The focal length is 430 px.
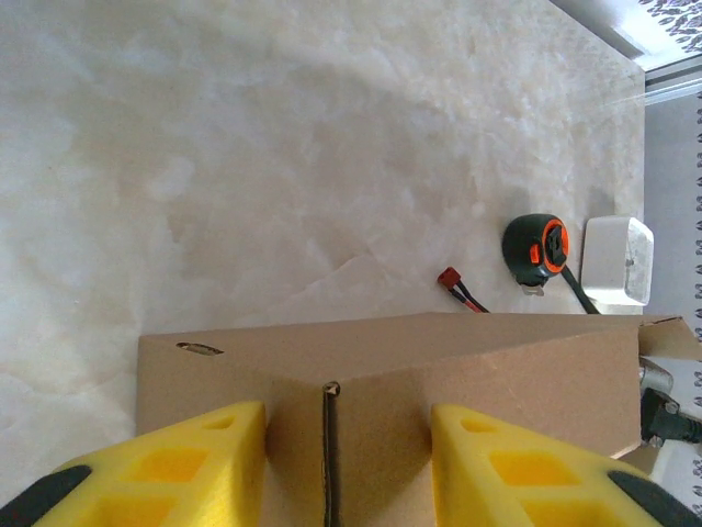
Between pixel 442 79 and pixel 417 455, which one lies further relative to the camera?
pixel 442 79

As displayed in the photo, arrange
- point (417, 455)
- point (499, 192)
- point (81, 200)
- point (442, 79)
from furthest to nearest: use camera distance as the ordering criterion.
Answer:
point (499, 192) > point (442, 79) > point (81, 200) > point (417, 455)

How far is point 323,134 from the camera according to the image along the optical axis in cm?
25.9

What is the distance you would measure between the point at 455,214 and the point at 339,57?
0.14m

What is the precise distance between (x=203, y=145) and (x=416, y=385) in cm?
17.4

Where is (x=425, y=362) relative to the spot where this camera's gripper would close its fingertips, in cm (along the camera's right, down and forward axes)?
(1.7, -1.3, 0.0)

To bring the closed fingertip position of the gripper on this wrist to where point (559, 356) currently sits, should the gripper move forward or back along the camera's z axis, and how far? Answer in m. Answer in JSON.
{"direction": "forward", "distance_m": 0.034}

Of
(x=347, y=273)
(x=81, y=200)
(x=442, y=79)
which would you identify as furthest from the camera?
(x=442, y=79)

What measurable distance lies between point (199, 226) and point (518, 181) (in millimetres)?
290

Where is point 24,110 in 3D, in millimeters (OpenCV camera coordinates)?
(-129, -63, 172)

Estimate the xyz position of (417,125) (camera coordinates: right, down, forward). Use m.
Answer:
(0.052, -0.101, 0.307)

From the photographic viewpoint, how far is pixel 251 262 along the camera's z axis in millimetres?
232

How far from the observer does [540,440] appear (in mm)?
73

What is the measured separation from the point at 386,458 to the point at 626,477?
0.132 feet

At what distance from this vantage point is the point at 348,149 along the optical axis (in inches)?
10.62

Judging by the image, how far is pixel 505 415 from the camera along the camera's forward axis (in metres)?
0.11

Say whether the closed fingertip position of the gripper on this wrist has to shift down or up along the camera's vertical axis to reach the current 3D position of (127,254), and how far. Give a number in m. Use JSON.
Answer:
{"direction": "up", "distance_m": 0.040}

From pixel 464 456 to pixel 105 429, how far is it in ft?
0.59

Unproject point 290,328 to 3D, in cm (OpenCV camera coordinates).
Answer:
(-2.6, 3.0, 21.3)

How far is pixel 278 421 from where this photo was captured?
0.09 meters

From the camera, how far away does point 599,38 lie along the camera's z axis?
1.587 feet

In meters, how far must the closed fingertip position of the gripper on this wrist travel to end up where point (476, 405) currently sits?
0.03

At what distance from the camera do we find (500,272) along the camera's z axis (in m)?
0.37

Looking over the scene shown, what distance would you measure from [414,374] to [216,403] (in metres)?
0.06

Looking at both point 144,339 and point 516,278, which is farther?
point 516,278

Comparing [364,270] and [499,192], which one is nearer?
[364,270]

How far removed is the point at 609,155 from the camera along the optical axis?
0.50m
